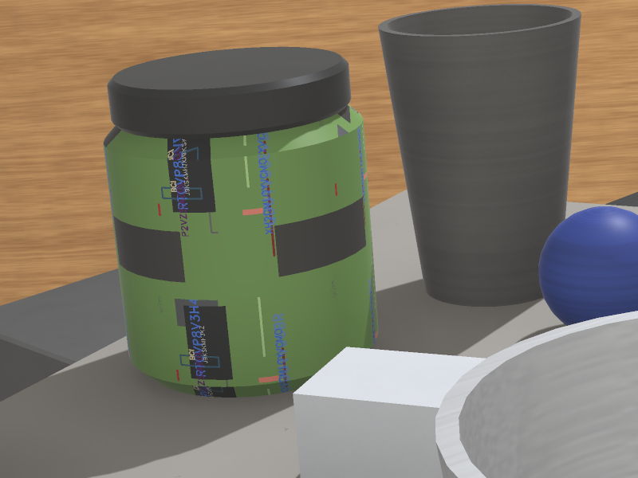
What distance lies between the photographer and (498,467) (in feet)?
0.695

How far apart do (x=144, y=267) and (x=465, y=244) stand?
0.122 meters

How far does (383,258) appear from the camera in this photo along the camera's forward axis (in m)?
0.608

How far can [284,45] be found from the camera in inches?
106.50

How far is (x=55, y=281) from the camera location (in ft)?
9.400

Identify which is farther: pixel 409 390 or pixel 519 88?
pixel 519 88

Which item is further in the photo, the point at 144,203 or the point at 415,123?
the point at 415,123

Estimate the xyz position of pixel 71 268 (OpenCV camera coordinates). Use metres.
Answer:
(-0.461, 0.054, 2.855)

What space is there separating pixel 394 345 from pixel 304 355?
0.050 metres

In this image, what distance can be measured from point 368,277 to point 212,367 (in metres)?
0.059

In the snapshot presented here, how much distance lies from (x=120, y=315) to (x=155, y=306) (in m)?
1.400

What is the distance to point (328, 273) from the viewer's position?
0.471 m

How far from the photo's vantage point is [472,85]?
511mm

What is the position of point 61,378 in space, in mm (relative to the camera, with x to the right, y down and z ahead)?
(-85, 46, 506)

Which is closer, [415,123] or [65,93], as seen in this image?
[415,123]

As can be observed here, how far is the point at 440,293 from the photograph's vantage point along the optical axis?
1.805 ft

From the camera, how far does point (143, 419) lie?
1.532ft
